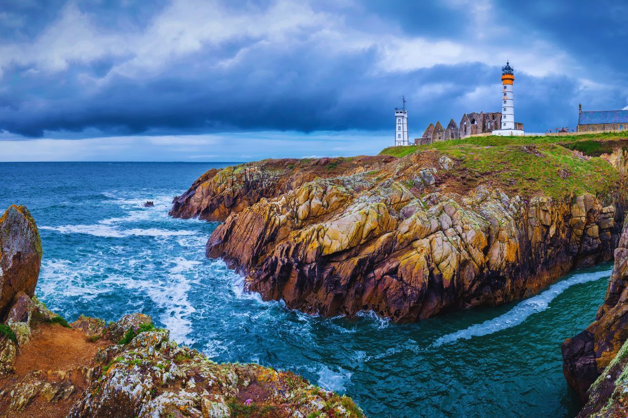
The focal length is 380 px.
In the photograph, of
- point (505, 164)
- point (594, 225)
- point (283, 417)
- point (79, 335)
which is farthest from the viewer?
point (505, 164)

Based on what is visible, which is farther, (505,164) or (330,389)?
(505,164)

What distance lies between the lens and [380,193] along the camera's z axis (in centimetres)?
4091

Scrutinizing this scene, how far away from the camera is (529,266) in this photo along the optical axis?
3744 cm

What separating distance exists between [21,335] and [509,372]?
28.0 metres

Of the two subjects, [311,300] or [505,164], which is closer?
[311,300]

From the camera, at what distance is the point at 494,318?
31983mm

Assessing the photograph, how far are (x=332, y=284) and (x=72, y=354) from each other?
20623 mm

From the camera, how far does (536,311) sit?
107 ft

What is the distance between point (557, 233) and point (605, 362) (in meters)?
24.6

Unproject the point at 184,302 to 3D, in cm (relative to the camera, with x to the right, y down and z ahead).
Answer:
(-1241, 904, 3624)

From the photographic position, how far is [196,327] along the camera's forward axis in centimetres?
3159

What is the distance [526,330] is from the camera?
97.5ft

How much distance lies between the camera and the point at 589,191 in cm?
4497

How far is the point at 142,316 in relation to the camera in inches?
796

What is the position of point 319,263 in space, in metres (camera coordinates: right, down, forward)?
(0.51, 5.14, 35.15)

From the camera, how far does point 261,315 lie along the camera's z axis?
3356cm

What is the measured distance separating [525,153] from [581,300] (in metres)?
25.1

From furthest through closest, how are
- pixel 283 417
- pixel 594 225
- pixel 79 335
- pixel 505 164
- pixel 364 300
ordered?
pixel 505 164 > pixel 594 225 > pixel 364 300 > pixel 79 335 > pixel 283 417

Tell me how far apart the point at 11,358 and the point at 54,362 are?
1652mm

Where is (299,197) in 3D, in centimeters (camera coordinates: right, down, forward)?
(-176, -135, 4578)

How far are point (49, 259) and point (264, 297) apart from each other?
99.9 feet

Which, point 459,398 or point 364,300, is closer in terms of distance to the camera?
point 459,398
